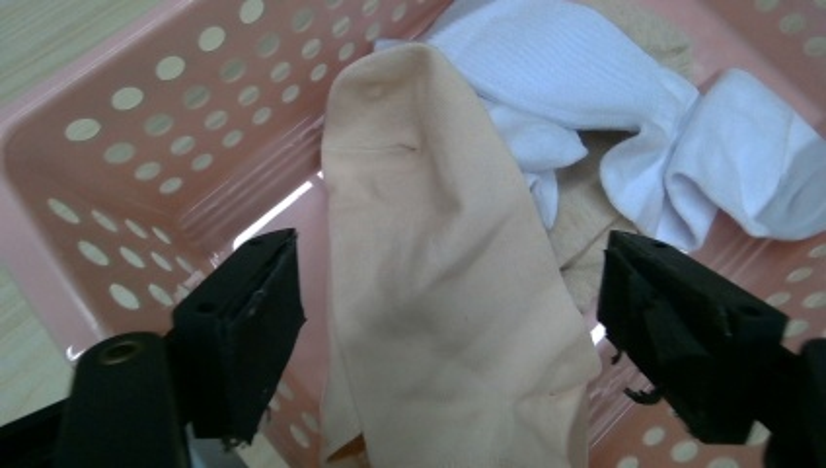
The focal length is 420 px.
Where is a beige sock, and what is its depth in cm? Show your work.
Pixel: (439, 293)
Endpoints: (330, 256), (554, 255)
Span in pixels = √((554 − 330)² + (256 − 255)²) = 224 px
Real span ≈ 8.1 cm
Depth = focal length × real span ÷ span in pixels = 420 × 8.1 ÷ 224 = 15.2 cm
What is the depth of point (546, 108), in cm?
16.6
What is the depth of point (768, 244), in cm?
19.1
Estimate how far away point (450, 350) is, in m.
0.138
